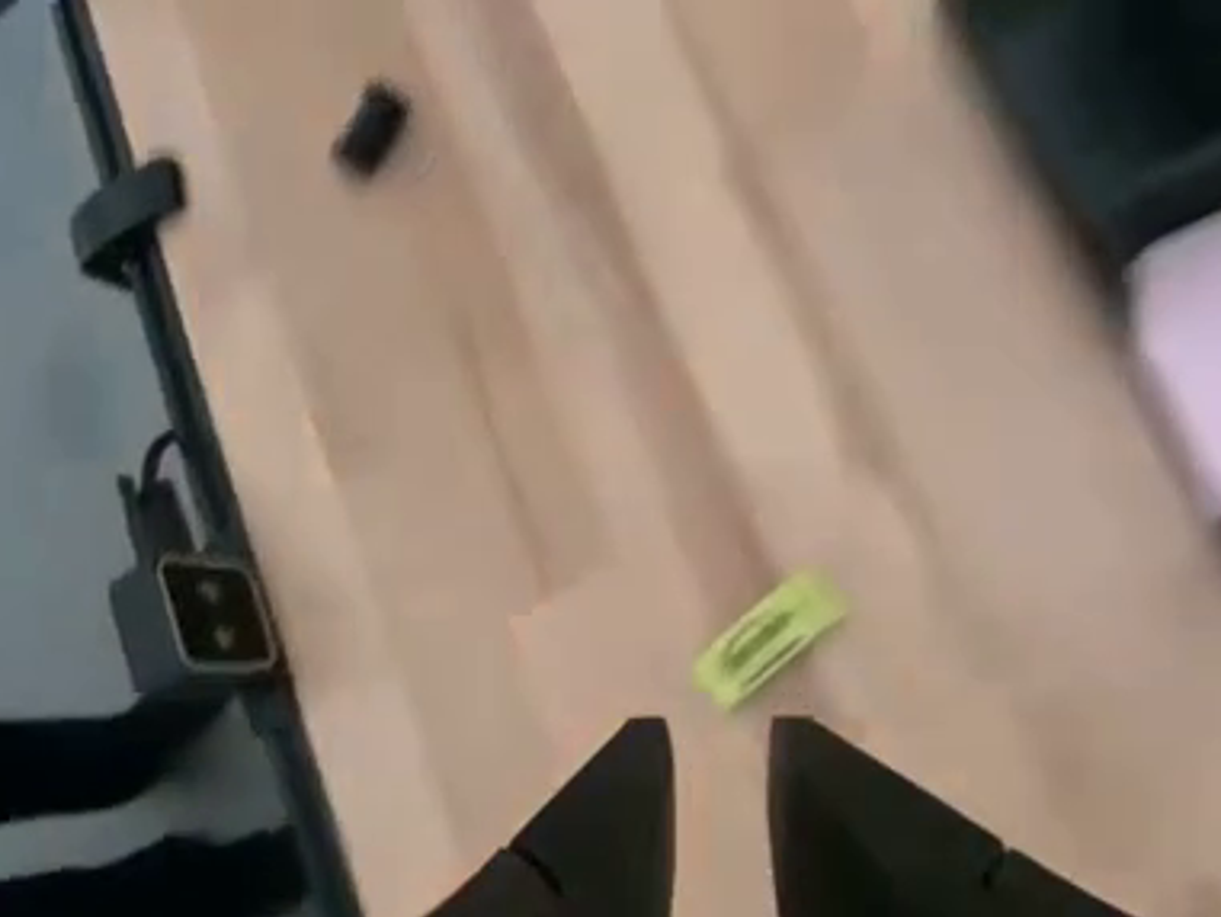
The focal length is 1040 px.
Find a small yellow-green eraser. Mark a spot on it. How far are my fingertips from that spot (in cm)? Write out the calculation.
Where the fingertips would meet: at (714, 757), depth ~ 10.9 cm
Small yellow-green eraser: at (796, 610), depth ~ 32.0 cm
Forward = object depth - fingertip depth = 32.0 - 10.9 = 21.1 cm
Right of the fingertips ~ 4.6 cm
Down from the fingertips ~ -0.9 cm
Straight-line distance = sqrt(forward**2 + right**2 + down**2) = sqrt(21.1**2 + 4.6**2 + (-0.9)**2) = 21.6 cm
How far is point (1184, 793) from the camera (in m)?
0.28
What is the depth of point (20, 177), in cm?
162.6
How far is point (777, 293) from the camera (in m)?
0.34
